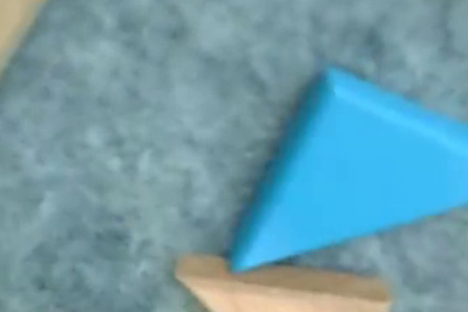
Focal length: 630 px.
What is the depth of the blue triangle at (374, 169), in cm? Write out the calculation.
Physical size: about 2.3 cm
Edge pixels: (347, 73), (390, 225)
Size in the image = sqrt((390 - 347)^2 + (225 - 73)^2) = 158 px
Depth = focal length * physical size / size in the image = 630 * 2.3 / 158 = 9.2 cm
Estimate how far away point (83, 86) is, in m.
0.09
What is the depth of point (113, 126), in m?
0.10
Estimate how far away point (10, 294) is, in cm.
11.3
